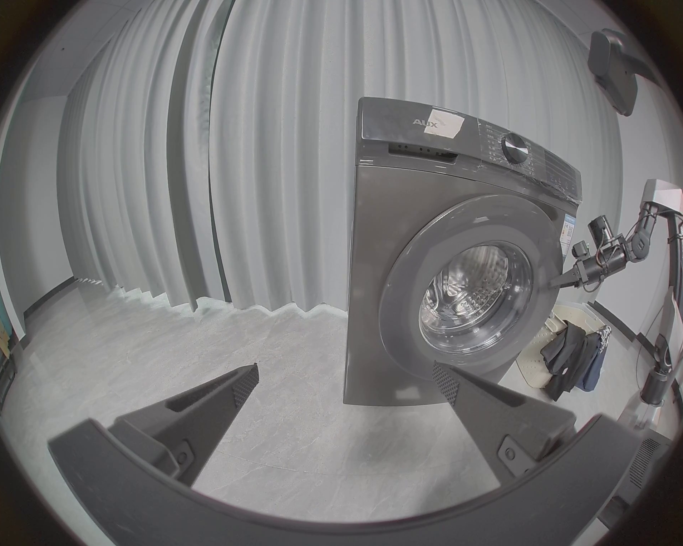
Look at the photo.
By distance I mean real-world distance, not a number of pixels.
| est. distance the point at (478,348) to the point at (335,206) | 30.9 inches. |
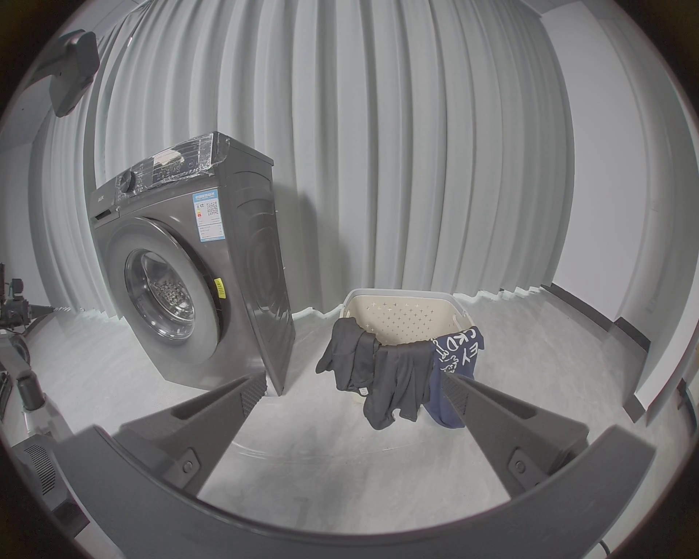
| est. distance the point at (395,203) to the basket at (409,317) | 22.5 inches. |
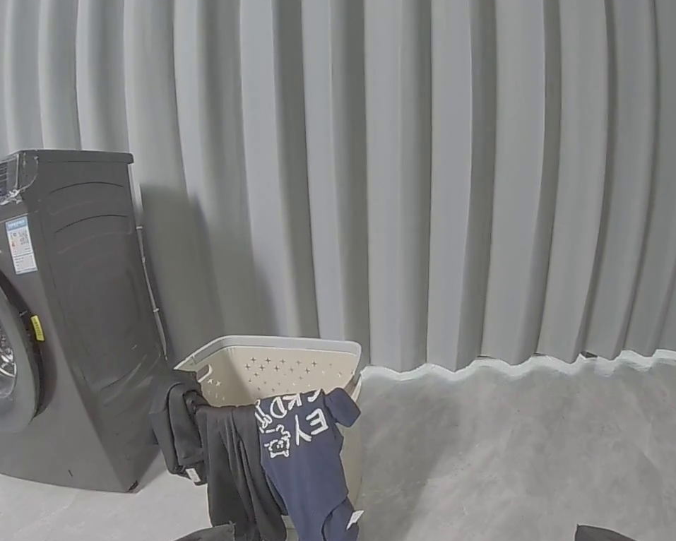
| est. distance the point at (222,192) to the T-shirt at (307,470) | 36.2 inches. |
